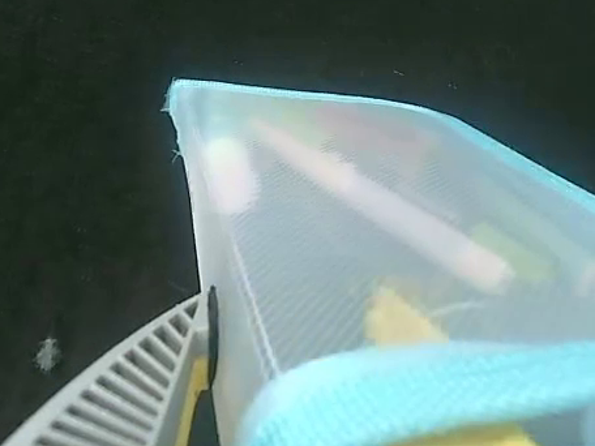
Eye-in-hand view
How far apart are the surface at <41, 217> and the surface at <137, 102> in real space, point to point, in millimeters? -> 68
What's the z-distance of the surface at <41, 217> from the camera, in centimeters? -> 24.8
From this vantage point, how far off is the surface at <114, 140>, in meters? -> 0.266
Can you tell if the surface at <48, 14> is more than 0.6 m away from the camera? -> nope
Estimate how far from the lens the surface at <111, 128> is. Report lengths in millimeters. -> 267
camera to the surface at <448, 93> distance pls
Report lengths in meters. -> 0.311
